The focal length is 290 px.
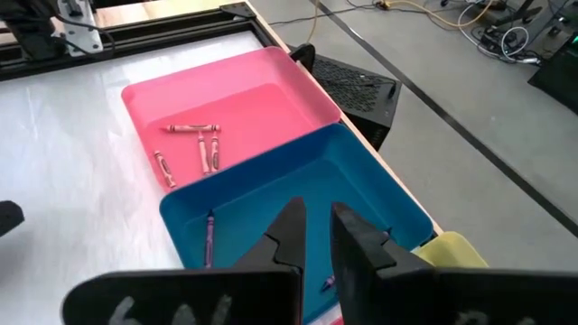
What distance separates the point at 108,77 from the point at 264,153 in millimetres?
335

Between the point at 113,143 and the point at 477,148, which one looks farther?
the point at 477,148

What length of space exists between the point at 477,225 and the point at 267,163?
1.34m

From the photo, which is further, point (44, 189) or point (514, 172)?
point (514, 172)

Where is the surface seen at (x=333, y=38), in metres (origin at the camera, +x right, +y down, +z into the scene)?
(0.310, -0.921, 2.136)

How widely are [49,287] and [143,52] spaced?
1.345ft

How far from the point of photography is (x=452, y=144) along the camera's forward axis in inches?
64.32

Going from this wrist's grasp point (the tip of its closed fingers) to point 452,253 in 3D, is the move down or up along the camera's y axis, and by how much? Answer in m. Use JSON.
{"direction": "down", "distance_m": 0.084}

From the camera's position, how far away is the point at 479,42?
230.2 centimetres

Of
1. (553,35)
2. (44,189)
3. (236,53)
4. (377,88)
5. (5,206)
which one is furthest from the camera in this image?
(553,35)

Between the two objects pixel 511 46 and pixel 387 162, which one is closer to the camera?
pixel 387 162

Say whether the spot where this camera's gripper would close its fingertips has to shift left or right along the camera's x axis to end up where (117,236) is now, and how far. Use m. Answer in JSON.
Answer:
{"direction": "left", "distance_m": 0.218}

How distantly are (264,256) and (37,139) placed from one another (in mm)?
499

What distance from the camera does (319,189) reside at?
41.3 cm

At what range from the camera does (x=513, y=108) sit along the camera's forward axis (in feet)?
6.15

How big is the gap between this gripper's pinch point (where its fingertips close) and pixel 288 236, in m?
0.04

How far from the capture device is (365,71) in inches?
39.49

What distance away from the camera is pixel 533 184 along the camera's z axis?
152.2 cm

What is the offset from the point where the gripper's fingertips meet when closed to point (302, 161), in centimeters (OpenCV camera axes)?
(0.5, -2.3, 31.3)

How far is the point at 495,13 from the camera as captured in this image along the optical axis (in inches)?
96.22

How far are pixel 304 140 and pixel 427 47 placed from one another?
7.319 feet

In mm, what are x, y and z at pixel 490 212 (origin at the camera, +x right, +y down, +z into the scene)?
(956, 232, 1389)

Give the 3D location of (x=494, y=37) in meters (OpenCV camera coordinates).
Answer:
(1.601, -0.999, 2.281)

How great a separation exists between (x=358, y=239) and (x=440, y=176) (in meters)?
1.60

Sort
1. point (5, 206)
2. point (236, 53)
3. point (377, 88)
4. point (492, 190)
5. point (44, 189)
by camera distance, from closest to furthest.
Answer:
1. point (5, 206)
2. point (44, 189)
3. point (236, 53)
4. point (377, 88)
5. point (492, 190)

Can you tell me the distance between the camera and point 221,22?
0.61 meters

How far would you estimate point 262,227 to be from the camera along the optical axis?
37.4cm
